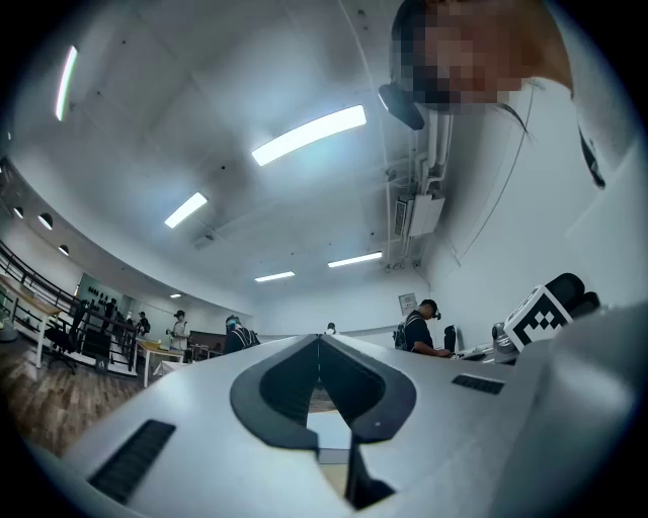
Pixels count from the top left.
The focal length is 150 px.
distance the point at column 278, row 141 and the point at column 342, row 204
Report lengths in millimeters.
Best guess: 1824 millimeters.
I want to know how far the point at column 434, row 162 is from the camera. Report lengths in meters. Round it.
The camera is 1.39 meters from the point at column 434, row 162.
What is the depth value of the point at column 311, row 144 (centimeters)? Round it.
Its depth is about 198 centimeters.
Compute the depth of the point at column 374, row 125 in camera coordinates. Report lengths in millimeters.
About 1744 millimeters.
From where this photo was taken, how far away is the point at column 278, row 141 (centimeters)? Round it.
Roughly 127 centimeters.
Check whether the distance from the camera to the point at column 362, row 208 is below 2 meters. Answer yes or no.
No.
